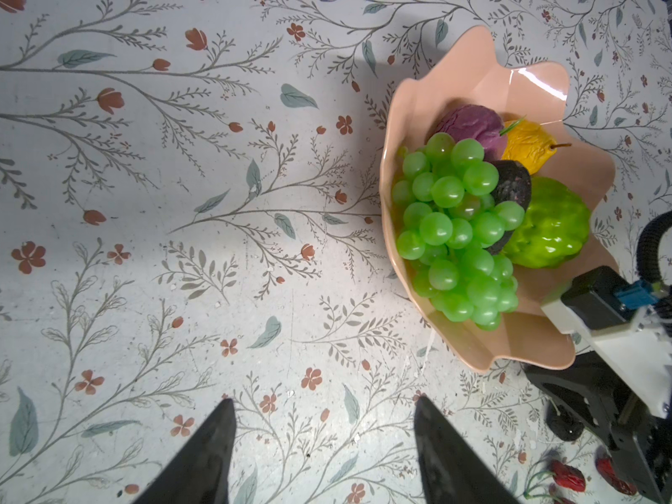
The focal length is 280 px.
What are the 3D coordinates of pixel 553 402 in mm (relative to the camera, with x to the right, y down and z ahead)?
(237, 154, 319)

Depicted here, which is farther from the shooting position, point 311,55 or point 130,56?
point 311,55

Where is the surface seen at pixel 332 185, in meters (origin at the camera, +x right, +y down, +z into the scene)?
(-0.003, -0.052, 0.240)

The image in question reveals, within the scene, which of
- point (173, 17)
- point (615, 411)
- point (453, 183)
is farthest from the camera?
point (615, 411)

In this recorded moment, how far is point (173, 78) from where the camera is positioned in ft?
0.65

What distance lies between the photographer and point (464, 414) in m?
0.28

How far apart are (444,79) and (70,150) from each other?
0.892 feet

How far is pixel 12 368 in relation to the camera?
0.15 m

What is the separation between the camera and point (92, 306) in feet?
0.56

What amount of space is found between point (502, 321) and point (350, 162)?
0.19 metres

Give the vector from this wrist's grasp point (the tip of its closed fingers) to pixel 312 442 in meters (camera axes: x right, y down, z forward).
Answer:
(-0.013, 0.087, 0.125)

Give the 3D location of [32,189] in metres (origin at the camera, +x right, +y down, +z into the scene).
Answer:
(-0.185, -0.035, 0.164)

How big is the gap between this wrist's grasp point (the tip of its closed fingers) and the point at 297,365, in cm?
13.1

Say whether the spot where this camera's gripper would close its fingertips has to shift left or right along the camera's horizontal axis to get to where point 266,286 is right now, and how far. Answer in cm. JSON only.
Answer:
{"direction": "left", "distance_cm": 4.8}

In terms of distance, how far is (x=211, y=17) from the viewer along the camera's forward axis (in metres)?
0.21

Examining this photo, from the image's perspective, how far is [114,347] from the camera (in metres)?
0.17

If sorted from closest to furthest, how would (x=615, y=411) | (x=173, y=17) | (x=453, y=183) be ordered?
1. (x=453, y=183)
2. (x=173, y=17)
3. (x=615, y=411)

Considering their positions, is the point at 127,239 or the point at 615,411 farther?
the point at 615,411

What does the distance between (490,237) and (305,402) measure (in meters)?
0.17

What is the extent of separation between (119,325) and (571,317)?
318 millimetres

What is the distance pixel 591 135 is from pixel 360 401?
431 mm

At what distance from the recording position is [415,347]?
0.854 feet

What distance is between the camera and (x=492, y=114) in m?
0.23

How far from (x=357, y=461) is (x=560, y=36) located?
51.6 cm

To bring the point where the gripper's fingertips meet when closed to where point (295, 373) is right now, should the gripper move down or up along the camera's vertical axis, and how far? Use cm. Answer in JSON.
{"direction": "down", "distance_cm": 3.7}

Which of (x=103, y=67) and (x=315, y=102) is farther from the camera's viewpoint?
(x=315, y=102)

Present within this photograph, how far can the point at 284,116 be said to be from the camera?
0.747 ft
